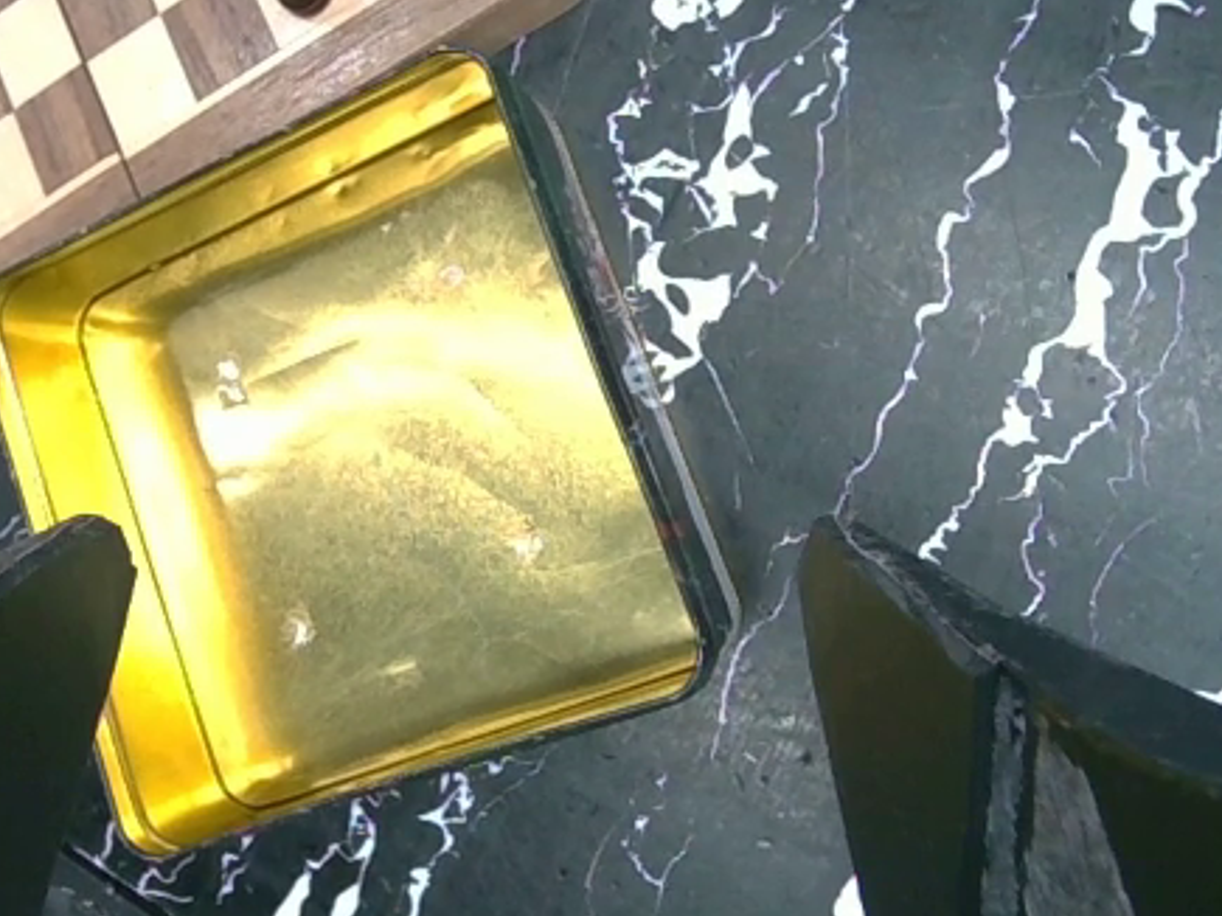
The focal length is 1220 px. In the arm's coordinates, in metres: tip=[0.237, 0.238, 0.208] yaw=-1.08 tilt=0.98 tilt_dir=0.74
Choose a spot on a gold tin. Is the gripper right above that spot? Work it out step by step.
Gold tin: at (321, 380)
Going straight down, the gripper lands at: (726, 507)
Error right in the image ≈ -0.120 m
Error up in the image ≈ 0.038 m
Image right, in the arm's axes = (cos(yaw), sin(yaw)) = (cos(-1.08), sin(-1.08)) = (0.471, -0.882)
Image up, in the arm's axes = (-sin(yaw), cos(yaw)) = (0.882, 0.471)
Move = error right * image right + error up * image up = -0.120 * (0.471, -0.882) + 0.038 * (0.882, 0.471) = (-0.023, 0.124) m
Goal = tip + move = (0.237, 0.238) + (-0.023, 0.124) = (0.214, 0.362) m
Distance to move = sqrt((-0.023)^2 + 0.124^2) = 0.126 m
Lined up (within 0.02 m)? 0.126 >= 0.02, so no
